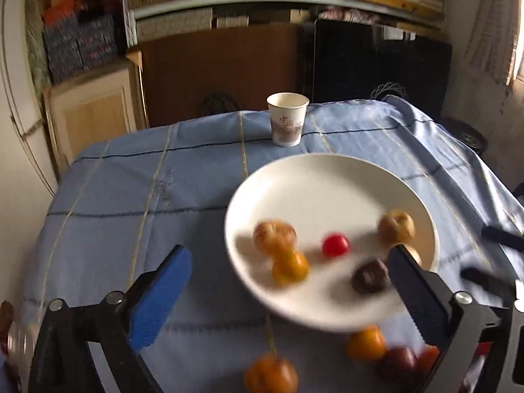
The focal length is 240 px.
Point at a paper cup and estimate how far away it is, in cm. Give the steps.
Pixel: (293, 116)
Edges: (270, 119), (304, 119)
Apparent size = 304 - 270 = 34 px
Actual size ≈ 5.9 cm
Depth = focal length · actual size / apparent size = 240 · 5.9 / 34 = 41.6 cm
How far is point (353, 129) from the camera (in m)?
0.510
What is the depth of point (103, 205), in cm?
30.9
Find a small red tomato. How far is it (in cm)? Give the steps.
Pixel: (335, 245)
Edges: (321, 249), (348, 241)
Apparent size = √((348 - 321)² + (249 - 241)²) = 28 px
Actual size ≈ 3.1 cm
Depth = focal length · actual size / apparent size = 240 · 3.1 / 28 = 26.6 cm
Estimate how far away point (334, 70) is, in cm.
113.1
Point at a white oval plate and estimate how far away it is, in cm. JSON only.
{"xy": [324, 193], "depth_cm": 34.7}
